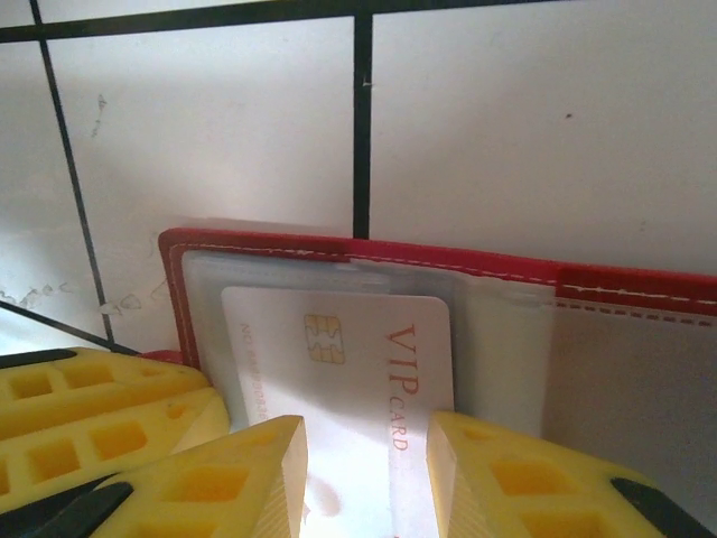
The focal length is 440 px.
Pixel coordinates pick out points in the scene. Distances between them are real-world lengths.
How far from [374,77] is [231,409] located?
0.308 ft

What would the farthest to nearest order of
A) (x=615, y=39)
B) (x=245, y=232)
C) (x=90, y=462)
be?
(x=245, y=232)
(x=90, y=462)
(x=615, y=39)

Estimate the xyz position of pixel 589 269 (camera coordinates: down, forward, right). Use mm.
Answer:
(-1, 73, 39)

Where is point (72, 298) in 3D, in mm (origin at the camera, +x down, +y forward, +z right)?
(9, 161, -105)

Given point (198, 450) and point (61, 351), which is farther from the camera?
point (61, 351)

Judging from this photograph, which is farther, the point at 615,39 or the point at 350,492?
the point at 350,492

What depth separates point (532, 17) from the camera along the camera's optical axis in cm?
6.8

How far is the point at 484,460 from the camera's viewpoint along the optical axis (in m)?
0.069

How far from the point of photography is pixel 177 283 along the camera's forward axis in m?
0.122

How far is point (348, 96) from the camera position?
86 millimetres

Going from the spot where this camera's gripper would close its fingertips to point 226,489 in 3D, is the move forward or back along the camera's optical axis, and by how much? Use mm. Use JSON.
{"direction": "back", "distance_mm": 21}

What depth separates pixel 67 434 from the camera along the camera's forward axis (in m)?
0.092

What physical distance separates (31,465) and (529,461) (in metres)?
0.092

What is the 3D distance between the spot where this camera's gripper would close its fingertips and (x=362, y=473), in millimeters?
18

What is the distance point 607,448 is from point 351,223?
65 millimetres

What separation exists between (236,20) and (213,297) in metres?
0.063

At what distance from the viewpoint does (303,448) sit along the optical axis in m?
0.090

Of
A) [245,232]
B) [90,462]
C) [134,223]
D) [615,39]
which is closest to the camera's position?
[615,39]

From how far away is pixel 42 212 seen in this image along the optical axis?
151mm

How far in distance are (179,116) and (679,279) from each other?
109 millimetres

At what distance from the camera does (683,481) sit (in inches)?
2.96

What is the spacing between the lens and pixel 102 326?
0.157 metres

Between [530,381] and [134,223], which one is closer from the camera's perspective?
[530,381]

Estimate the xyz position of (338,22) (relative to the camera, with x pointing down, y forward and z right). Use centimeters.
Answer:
(-4.7, 8.2, -0.4)

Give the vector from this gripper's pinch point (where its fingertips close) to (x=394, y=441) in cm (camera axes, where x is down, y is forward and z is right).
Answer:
(0.2, 0.4, 0.6)

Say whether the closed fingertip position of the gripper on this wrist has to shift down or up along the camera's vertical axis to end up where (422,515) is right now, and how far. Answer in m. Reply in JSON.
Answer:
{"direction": "down", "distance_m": 0.021}
